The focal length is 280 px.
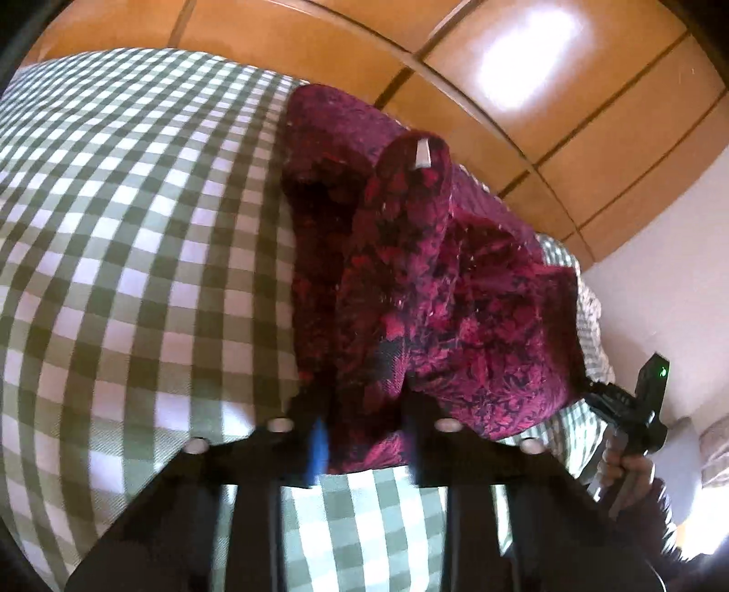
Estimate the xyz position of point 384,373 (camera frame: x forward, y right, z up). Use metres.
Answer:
(0.100, 0.007, -0.025)

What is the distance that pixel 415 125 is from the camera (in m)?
0.46

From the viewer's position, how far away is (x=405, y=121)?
45.5 centimetres

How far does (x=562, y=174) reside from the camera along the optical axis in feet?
1.87

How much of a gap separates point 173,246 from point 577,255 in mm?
1292

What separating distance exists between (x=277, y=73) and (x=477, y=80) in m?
0.36

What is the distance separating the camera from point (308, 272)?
0.516ft

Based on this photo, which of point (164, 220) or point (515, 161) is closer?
point (164, 220)

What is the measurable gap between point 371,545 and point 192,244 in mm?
184

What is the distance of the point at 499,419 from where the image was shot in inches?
6.44

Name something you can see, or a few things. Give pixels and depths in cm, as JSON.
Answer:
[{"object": "green checked bedcover", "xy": [136, 227], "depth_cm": 11.4}, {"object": "red patterned garment", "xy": [410, 283], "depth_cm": 10.3}]

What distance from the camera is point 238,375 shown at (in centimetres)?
11.5

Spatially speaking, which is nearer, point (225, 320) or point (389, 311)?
point (389, 311)

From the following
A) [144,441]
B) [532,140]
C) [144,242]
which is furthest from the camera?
[532,140]

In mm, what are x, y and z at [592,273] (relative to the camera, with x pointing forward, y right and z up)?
(1008, 1078, 147)

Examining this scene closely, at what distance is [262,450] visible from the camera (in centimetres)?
6.6

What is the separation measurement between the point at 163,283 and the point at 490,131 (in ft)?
2.06

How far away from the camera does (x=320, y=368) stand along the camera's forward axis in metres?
0.13
